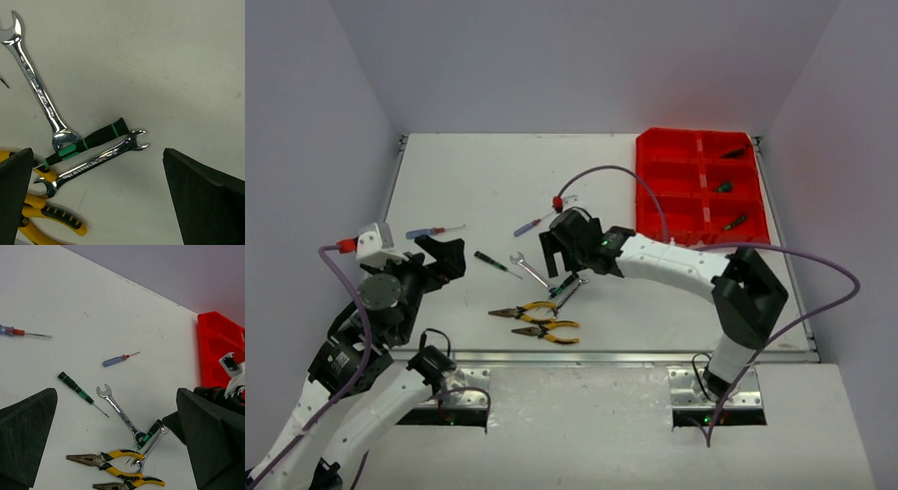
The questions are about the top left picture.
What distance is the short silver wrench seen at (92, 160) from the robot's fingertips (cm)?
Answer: 9.4 centimetres
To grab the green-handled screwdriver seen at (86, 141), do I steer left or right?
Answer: Left
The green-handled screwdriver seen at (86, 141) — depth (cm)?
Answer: 22.5 centimetres
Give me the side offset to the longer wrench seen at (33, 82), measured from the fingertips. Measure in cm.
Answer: Left 6.7 centimetres
